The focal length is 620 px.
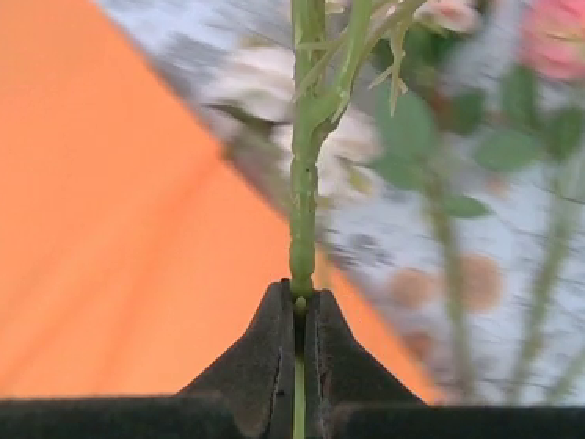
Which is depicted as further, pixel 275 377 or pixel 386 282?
pixel 386 282

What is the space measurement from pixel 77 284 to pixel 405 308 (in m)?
0.243

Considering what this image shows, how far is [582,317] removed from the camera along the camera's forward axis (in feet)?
1.263

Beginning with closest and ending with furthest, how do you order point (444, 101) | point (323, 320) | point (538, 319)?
point (323, 320), point (538, 319), point (444, 101)

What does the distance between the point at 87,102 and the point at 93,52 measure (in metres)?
0.040

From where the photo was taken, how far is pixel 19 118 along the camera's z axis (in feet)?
1.624

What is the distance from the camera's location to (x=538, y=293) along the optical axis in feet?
1.288

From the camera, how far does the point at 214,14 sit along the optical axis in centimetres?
46.8

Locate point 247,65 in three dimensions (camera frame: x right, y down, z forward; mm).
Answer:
(-33, -114, 455)

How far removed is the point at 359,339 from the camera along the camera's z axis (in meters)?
0.415

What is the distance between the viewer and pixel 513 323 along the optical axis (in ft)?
1.292

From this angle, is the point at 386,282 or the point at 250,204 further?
the point at 250,204

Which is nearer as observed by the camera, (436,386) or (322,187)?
(436,386)

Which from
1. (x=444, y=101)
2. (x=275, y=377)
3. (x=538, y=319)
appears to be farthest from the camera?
(x=444, y=101)

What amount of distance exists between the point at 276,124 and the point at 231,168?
0.046m

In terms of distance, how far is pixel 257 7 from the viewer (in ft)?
1.510

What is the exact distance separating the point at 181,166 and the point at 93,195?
74 millimetres

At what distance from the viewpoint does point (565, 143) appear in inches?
15.67

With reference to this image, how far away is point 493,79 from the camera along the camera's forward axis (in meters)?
0.415

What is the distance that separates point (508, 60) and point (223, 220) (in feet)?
0.744

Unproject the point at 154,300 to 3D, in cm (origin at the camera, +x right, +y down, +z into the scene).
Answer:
(-10.0, 5.9, 45.0)

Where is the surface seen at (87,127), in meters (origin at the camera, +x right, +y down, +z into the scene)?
(-0.158, -0.071, 0.480)

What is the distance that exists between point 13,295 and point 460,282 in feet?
1.094
